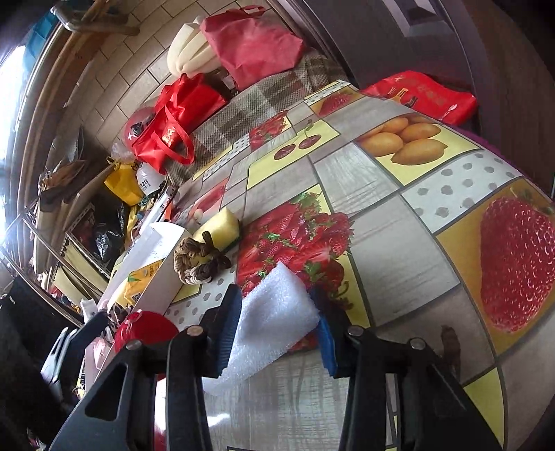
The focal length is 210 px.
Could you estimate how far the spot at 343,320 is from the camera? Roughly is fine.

8 cm.

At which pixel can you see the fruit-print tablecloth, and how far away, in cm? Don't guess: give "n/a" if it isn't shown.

399,250, 12 cm

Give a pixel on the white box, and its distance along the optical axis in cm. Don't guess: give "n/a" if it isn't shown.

153,264, 26 cm

